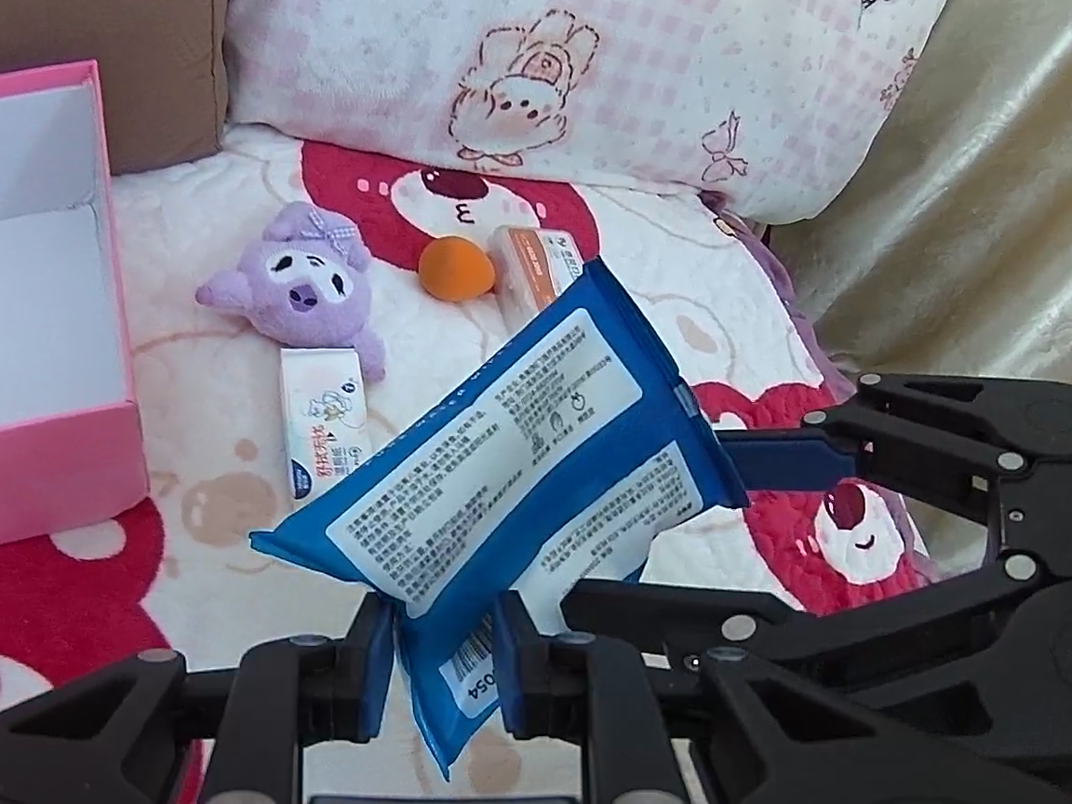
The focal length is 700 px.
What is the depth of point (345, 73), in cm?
39.3
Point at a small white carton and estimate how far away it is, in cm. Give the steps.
Pixel: (328, 412)
Edge pixels: (283, 426), (367, 416)
Apparent size = √((367 − 283)² + (426 − 416)²) = 85 px
Physical size ≈ 4.2 cm
Depth = focal length × physical size ÷ apparent size = 700 × 4.2 ÷ 85 = 34.6 cm
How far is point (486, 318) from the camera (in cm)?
43.3
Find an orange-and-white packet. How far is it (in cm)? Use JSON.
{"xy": [532, 263], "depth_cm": 42.9}
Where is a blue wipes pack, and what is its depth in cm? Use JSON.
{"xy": [509, 468], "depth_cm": 16.5}
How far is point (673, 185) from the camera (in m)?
0.561
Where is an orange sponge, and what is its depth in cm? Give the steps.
Pixel: (458, 268)
Edge pixels: (417, 269), (495, 269)
Apparent size = 495 − 417 = 78 px
Physical size ≈ 4.8 cm
Depth = focal length × physical size ÷ apparent size = 700 × 4.8 ÷ 78 = 43.1 cm
